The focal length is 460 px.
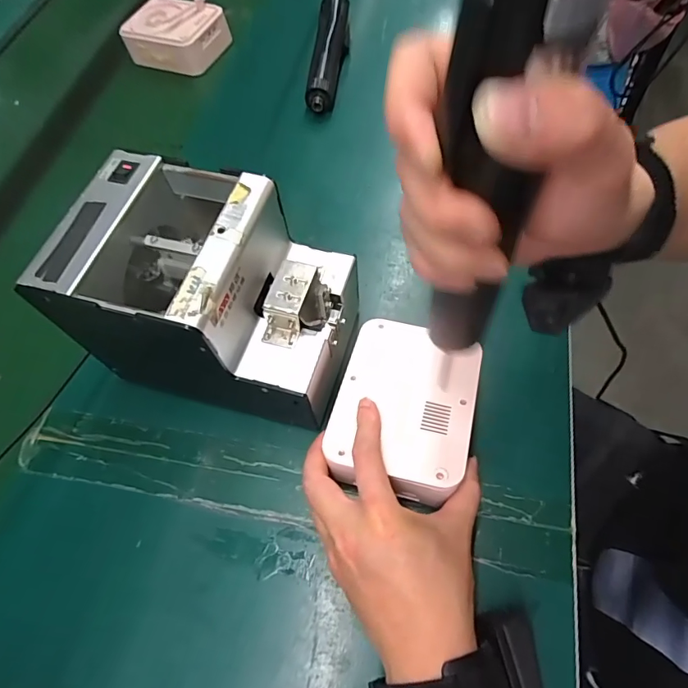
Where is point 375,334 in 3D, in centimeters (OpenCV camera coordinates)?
(2.6, -0.7, 36.5)

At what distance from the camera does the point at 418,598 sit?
0.820 feet

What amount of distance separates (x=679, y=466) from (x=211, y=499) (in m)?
0.439

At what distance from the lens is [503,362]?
36.6cm

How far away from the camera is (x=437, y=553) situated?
10.27 inches

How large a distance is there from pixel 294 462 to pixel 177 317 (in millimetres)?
161

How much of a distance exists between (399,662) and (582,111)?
0.272 meters

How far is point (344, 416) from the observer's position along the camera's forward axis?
0.327 m

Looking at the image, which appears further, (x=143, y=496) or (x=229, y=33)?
(x=229, y=33)

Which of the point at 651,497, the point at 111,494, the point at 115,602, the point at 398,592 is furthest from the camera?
the point at 651,497

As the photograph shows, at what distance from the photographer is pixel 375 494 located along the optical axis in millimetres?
271

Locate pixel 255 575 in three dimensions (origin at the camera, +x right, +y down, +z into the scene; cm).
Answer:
(-6.4, 16.9, 33.1)

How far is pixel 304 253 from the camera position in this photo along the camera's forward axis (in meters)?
0.368

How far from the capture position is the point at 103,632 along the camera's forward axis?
0.324 m

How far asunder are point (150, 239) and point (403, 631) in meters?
0.287

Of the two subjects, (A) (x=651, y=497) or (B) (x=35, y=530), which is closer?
(B) (x=35, y=530)

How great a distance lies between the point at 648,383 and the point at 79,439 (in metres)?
1.336

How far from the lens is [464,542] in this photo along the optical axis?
28.0 centimetres

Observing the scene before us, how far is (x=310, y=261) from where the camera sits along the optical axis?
363mm

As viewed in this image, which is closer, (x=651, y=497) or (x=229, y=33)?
(x=651, y=497)

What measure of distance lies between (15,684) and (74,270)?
0.936 feet

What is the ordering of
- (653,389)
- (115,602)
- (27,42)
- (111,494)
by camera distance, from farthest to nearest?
(653,389)
(27,42)
(111,494)
(115,602)

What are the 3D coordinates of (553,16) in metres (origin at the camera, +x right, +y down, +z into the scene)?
(0.055, -0.085, 0.119)
